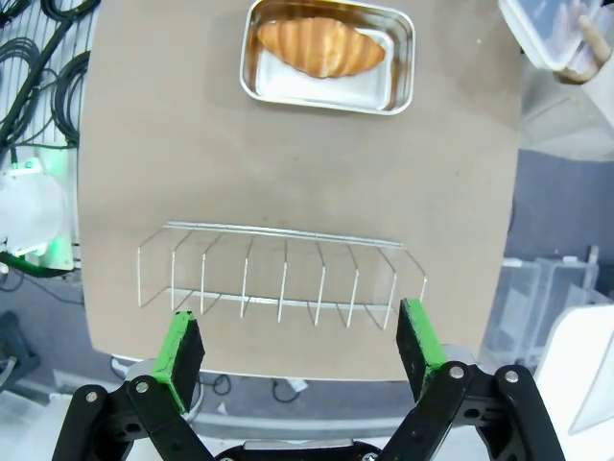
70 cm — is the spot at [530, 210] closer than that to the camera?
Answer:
No.
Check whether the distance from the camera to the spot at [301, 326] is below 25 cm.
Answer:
No.
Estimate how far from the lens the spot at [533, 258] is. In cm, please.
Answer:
140.5 cm.
